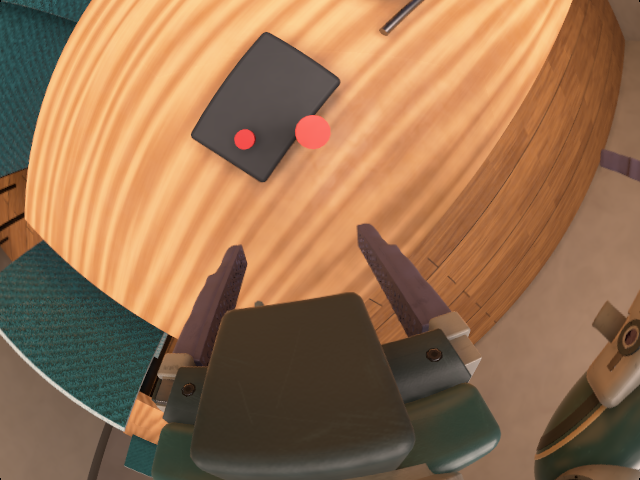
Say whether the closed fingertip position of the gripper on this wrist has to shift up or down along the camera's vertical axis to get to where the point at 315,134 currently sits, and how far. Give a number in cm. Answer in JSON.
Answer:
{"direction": "up", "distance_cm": 9.3}

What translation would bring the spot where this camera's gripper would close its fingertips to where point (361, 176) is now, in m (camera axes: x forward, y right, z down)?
(0.195, 0.078, -0.103)

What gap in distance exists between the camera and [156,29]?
212 millimetres

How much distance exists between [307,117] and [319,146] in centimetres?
2.7

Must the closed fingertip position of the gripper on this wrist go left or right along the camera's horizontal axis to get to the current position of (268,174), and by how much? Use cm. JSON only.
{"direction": "left", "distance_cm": 5.5}

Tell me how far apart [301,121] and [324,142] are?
0.088 feet

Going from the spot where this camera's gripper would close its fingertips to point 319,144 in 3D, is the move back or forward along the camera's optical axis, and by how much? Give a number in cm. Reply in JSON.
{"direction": "forward", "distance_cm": 2.7}

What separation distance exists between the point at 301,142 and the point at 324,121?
0.027 metres

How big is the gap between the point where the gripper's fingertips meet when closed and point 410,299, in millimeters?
95

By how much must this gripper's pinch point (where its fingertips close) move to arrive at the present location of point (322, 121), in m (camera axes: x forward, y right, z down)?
(0.018, 0.016, -0.104)

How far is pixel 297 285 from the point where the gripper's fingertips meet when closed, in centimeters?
27.9

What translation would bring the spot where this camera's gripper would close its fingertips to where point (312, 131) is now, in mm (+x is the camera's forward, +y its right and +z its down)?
(21, 7, -95)

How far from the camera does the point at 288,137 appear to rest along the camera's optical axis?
290 millimetres

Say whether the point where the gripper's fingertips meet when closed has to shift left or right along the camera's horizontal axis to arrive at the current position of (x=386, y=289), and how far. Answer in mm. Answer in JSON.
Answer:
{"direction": "right", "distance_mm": 46}

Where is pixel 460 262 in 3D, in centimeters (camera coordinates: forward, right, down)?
(143.0, 94.9, 15.2)

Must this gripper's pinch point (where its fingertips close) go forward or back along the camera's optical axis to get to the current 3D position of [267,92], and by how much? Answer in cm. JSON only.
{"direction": "forward", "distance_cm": 9.3}

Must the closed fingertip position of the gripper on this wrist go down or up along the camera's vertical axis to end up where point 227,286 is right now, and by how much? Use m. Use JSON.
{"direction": "down", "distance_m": 0.021}

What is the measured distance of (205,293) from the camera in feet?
0.362

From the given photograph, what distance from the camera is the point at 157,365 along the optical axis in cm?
87.5

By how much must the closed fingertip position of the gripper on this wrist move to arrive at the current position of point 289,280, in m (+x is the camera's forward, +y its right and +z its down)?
(0.259, -0.041, 0.069)
